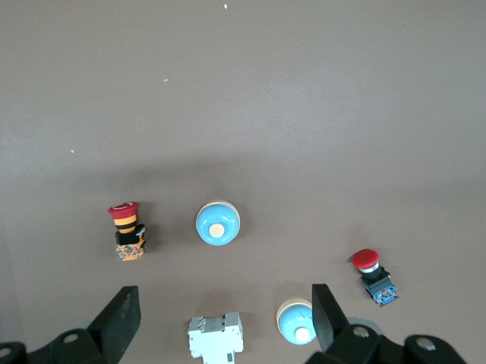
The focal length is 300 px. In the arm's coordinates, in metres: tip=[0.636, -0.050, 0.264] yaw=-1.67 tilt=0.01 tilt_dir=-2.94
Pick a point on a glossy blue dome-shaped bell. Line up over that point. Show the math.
Glossy blue dome-shaped bell: at (218, 218)
Where the gripper would land: (235, 201)
Error right in the picture ≈ -0.022 m
Error up in the picture ≈ -0.016 m
Picture right, in the arm's axes = (cos(yaw), sin(yaw)) = (cos(-1.67), sin(-1.67)) = (-0.099, -0.995)
Picture up, in the arm's axes = (-sin(yaw), cos(yaw)) = (0.995, -0.099)
Move = error right * picture right + error up * picture up = -0.022 * (-0.099, -0.995) + (-0.016) * (0.995, -0.099) = (-0.014, 0.023) m
New position = tip + move = (0.636, -0.050) + (-0.014, 0.023) = (0.622, -0.027) m
Distance to move = sqrt((-0.014)^2 + 0.023^2) = 0.027 m
Lined up to begin with (within 0.02 m)? 0.027 >= 0.02, so no
